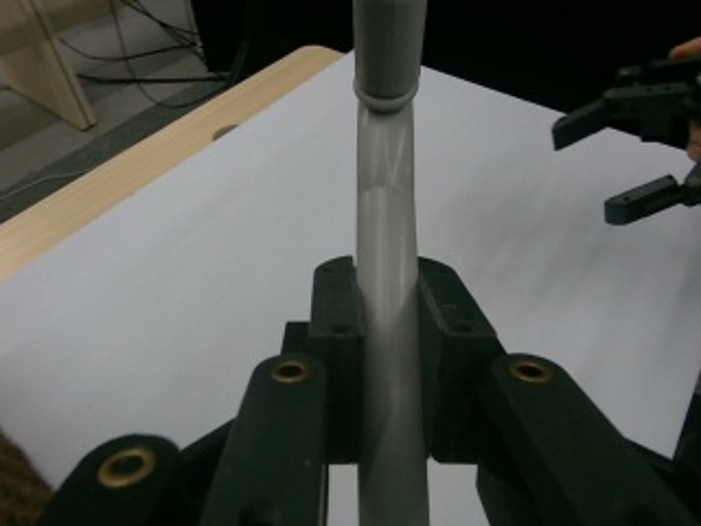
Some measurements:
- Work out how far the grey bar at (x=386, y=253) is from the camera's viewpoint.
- 101 mm
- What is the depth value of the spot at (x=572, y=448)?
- 55 mm
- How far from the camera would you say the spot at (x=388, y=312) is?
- 95 mm
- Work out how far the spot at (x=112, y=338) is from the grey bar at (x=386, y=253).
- 334 mm
